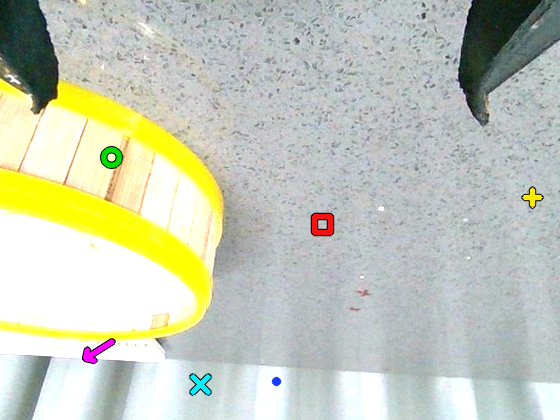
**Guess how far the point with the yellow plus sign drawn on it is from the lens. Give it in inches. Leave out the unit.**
11.4

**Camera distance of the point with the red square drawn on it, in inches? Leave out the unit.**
13.2

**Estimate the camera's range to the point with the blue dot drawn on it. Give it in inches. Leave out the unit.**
29.2

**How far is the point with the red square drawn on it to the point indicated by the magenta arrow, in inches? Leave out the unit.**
22.2

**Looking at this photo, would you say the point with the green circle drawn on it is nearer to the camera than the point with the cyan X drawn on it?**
Yes

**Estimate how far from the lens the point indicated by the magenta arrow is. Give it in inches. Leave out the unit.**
29.5

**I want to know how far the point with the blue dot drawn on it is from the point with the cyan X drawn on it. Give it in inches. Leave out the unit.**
4.5

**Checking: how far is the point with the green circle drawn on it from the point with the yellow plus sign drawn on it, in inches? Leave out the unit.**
9.6

